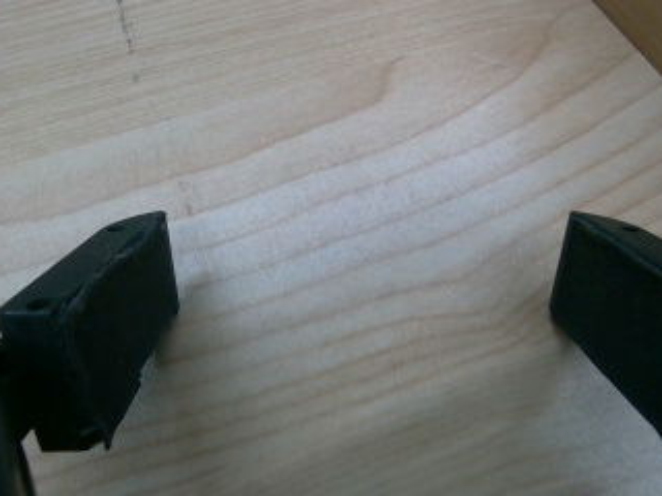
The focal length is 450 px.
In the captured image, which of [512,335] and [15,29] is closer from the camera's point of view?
[512,335]

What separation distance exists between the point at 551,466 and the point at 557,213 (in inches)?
2.49

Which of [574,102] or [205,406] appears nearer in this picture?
[205,406]

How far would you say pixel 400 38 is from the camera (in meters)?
0.14

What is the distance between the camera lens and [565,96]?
13.6cm

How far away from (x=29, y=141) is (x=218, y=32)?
0.07 m

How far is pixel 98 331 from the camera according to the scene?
6.4cm

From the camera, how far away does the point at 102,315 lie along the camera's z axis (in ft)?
0.21

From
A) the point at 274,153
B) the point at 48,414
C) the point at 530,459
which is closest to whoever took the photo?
the point at 48,414

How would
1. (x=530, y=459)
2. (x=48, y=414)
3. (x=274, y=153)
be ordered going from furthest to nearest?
(x=274, y=153) > (x=530, y=459) > (x=48, y=414)

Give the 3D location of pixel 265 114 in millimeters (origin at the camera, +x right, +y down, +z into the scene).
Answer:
(-19, -39, 131)

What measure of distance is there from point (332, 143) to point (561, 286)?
0.230 ft

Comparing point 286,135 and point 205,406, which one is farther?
point 286,135

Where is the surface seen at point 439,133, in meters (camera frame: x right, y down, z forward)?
(0.032, -0.033, 0.130)

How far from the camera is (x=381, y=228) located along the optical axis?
119mm

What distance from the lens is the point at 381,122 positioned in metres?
0.13

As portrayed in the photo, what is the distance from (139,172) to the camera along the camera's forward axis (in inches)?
4.85

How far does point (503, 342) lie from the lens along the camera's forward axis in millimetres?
108

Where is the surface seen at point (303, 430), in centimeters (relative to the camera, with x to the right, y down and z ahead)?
(-0.6, 4.1, 10.0)

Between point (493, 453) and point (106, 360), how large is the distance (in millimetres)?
82

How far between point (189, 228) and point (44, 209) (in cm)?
3.9

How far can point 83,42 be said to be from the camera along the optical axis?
0.452 feet

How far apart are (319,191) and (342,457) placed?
6.7 centimetres
